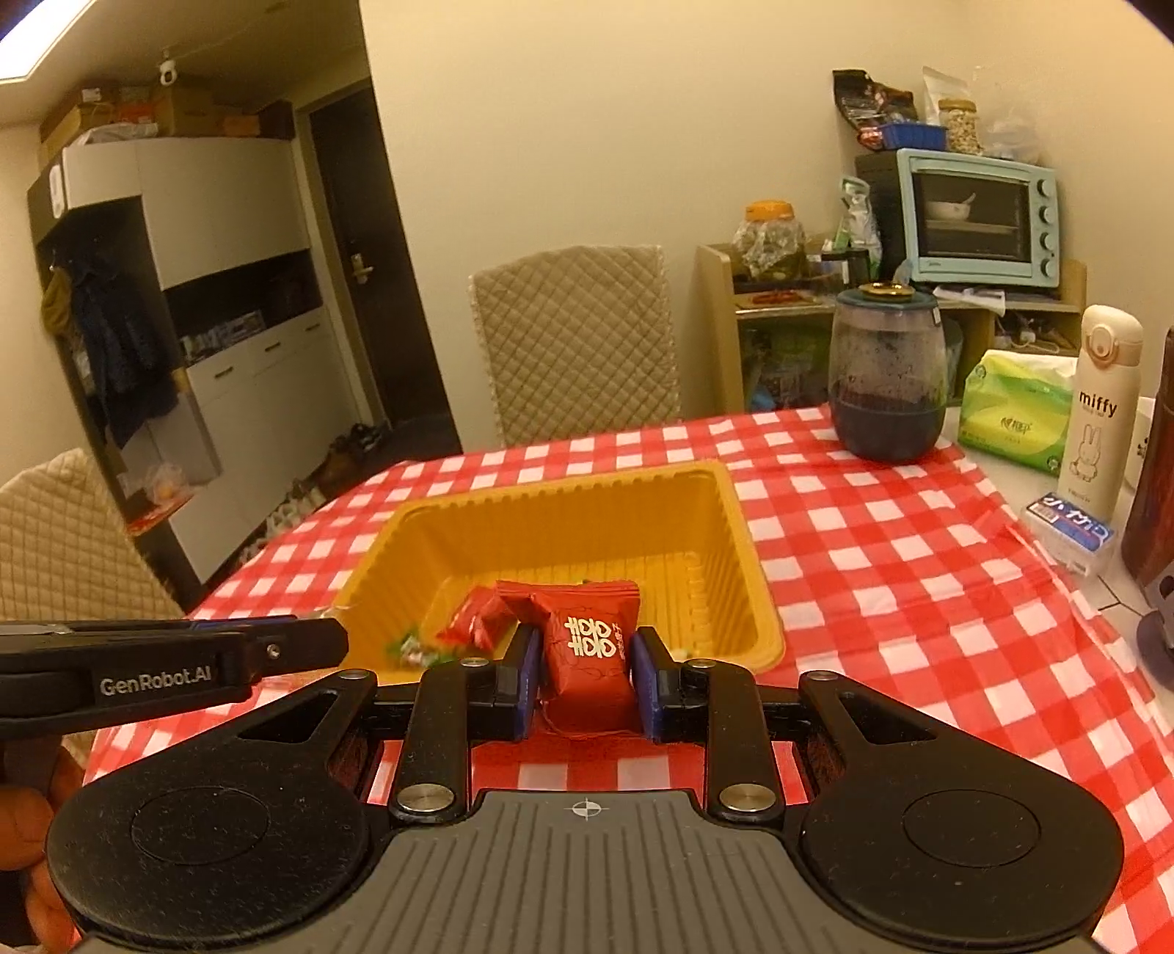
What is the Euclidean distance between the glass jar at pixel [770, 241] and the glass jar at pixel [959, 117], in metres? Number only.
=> 0.581
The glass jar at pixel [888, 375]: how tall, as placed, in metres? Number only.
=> 0.158
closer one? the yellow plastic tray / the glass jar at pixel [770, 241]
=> yellow plastic tray
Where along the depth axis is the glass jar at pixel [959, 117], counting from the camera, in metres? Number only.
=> 0.760
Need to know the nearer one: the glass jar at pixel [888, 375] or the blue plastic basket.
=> glass jar
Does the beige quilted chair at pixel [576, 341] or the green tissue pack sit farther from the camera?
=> beige quilted chair
